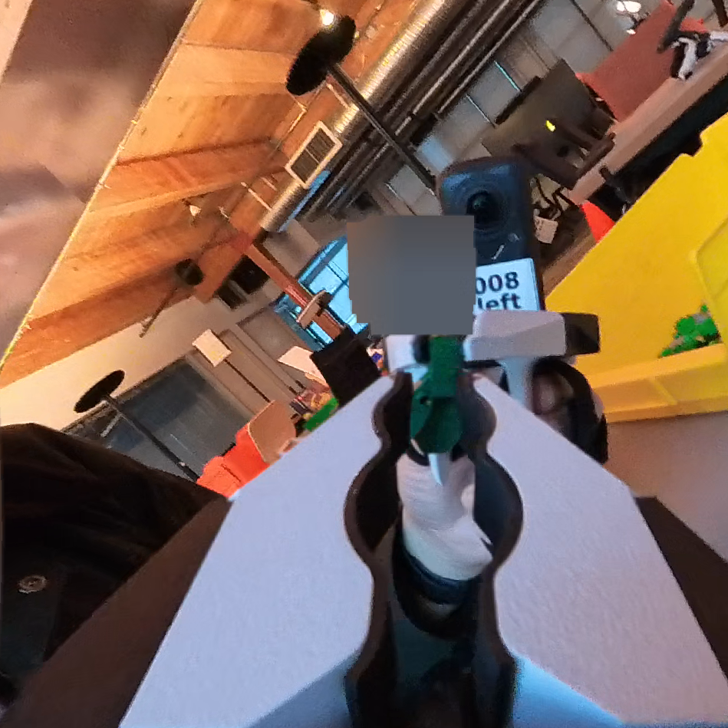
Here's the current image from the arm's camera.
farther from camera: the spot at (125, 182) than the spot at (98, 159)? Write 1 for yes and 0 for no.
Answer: 1
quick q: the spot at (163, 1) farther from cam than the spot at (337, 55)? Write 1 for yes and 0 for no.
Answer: 1
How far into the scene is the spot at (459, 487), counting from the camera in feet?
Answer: 0.9 feet.
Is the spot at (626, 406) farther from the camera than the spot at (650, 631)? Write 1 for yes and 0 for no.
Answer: 1
